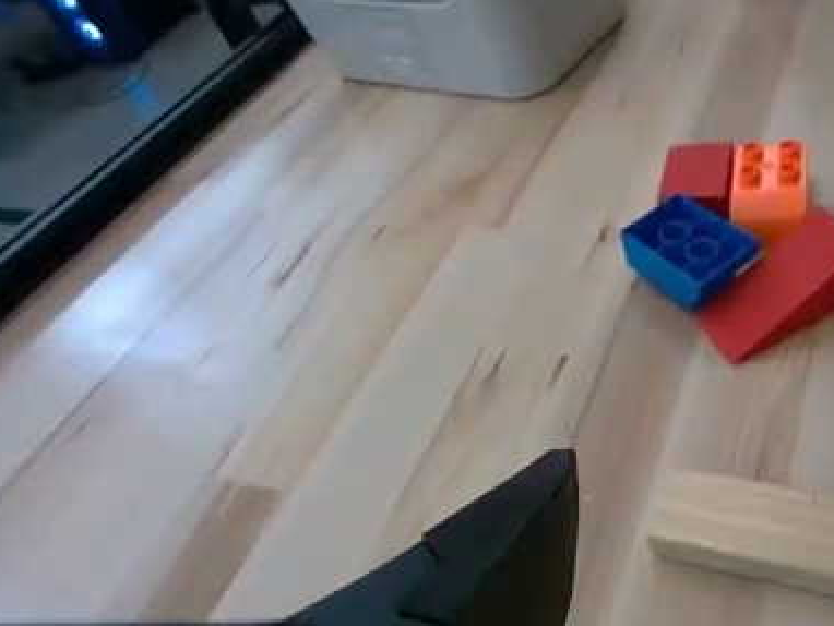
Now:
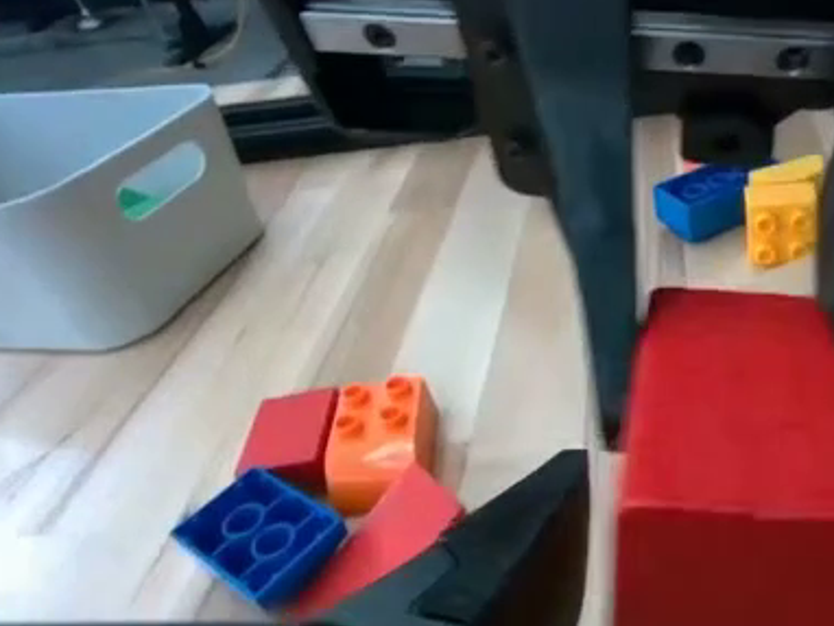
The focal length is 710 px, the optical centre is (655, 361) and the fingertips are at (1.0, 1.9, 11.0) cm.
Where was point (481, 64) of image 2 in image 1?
out of view
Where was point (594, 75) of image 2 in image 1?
out of view
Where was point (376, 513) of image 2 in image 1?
[779, 245]
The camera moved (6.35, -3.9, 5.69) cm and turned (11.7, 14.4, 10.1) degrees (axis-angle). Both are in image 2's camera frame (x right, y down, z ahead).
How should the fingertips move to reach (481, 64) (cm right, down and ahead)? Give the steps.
Match in image 1: out of view, so can't triangulate
Depth by eye ≈ 12.7 cm
Right of the camera = (x − centre x) × depth ÷ focal length = (481 − 655) × 12.7 ÷ 710 = -3.1 cm
Down from the camera = (y − centre y) × depth ÷ focal length = (64 − 361) × 12.7 ÷ 710 = -5.3 cm
From the fingertips = (right, down, depth) − fingertips = (-3.1, -5.3, 12.7) − (1.0, 1.9, 11.0) = (-4.1, -7.2, 1.7) cm
Is that point where the fingertips would close? no
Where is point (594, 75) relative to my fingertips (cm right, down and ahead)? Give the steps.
Match in image 1: out of view, so can't triangulate
Depth by eye ≈ 11.1 cm
Right of the camera = (x − centre x) × depth ÷ focal length = (594 − 655) × 11.1 ÷ 710 = -1.0 cm
Down from the camera = (y − centre y) × depth ÷ focal length = (75 − 361) × 11.1 ÷ 710 = -4.5 cm
From the fingertips = (right, down, depth) − fingertips = (-1.0, -4.5, 11.1) − (1.0, 1.9, 11.0) = (-2.0, -6.4, 0.1) cm
Is that point where the fingertips would close? no
